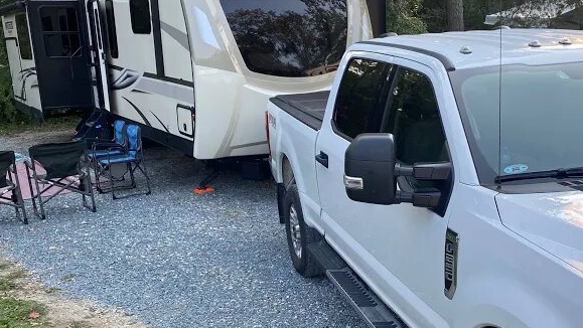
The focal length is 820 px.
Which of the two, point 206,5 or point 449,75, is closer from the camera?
point 449,75

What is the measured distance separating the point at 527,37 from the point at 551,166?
137 centimetres

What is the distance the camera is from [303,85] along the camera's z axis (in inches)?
404

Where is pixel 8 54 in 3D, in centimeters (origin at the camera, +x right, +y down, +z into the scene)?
(-604, -231, 1906)

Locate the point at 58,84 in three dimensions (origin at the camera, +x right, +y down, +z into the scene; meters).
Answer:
(-4.02, -1.37, 15.25)

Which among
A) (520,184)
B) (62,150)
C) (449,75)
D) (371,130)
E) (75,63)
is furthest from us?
(75,63)

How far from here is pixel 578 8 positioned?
1354 cm

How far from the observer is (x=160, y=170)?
12800 mm

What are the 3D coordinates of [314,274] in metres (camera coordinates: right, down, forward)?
(0.19, 0.90, 6.69)

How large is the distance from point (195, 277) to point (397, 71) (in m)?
3.31

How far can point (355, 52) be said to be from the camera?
5442 mm

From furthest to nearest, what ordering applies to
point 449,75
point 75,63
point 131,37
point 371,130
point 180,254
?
point 75,63 > point 131,37 > point 180,254 > point 371,130 > point 449,75

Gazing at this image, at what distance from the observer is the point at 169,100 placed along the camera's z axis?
35.8 ft

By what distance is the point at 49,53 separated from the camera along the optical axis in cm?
1510

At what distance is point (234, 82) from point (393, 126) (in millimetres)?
5754

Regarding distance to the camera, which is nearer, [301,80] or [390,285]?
[390,285]

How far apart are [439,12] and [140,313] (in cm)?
1564

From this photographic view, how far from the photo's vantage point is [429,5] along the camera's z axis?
21.3 meters

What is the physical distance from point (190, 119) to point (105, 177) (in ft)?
7.78

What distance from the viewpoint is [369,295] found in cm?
488

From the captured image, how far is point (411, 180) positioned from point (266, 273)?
3.43 meters

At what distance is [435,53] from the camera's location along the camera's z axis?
14.0ft

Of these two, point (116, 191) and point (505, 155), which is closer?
point (505, 155)
